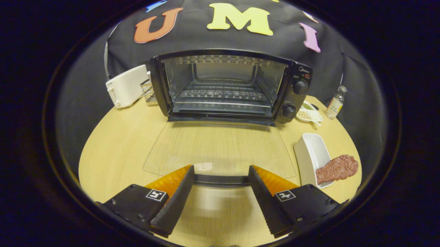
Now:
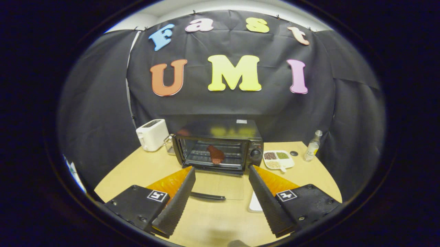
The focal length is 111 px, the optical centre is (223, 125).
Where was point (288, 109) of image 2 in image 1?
[301, 61]
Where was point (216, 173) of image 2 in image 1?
[229, 124]
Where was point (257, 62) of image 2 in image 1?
[267, 14]
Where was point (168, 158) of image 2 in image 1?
[148, 112]
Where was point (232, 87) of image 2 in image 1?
[238, 28]
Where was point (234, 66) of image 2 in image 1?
[241, 12]
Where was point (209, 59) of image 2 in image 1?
[210, 5]
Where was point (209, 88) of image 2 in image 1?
[209, 27]
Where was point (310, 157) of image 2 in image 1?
[334, 113]
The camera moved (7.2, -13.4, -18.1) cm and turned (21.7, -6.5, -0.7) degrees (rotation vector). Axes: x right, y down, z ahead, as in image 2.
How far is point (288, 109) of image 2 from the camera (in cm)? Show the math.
In image 1: (301, 61)
Lens distortion: too large to triangulate
Estimated depth ~ 69.5 cm
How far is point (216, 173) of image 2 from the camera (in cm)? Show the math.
In image 1: (229, 124)
Lens distortion: too large to triangulate
Estimated depth ~ 43.6 cm
